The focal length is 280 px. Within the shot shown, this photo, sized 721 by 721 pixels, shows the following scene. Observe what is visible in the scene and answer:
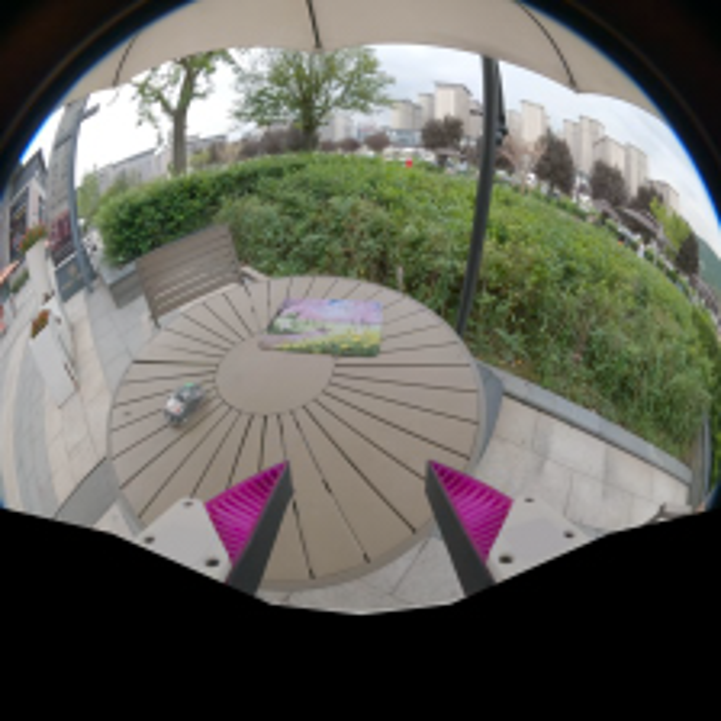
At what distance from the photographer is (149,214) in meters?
2.298

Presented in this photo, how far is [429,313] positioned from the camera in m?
0.721

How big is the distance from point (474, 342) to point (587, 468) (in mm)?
1123

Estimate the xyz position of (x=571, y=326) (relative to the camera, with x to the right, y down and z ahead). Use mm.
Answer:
(1318, -206, 1389)

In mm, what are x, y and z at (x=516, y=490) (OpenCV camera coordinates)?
(755, 637, 1102)

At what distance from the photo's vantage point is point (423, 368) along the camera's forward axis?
56.1 centimetres

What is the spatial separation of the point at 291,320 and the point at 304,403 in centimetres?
26.5

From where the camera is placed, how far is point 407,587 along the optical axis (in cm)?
81.8

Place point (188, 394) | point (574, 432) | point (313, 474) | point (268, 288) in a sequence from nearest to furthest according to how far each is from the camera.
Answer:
point (313, 474)
point (188, 394)
point (268, 288)
point (574, 432)

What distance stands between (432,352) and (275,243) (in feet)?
7.904

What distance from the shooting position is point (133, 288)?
2347 millimetres

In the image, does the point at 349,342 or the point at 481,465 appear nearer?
the point at 349,342

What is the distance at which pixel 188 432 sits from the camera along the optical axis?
0.423 metres

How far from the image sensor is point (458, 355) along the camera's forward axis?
1.947 ft

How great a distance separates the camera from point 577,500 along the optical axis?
996mm

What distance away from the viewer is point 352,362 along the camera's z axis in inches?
22.55

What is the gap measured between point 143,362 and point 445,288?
5.572 feet

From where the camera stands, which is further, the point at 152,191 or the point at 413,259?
the point at 152,191

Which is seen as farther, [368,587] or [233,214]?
[233,214]

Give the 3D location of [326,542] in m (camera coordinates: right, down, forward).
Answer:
(-0.045, 0.240, 0.312)

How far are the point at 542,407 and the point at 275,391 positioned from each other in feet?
5.218

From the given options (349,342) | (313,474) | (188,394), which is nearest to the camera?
(313,474)

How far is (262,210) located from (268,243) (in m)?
0.348
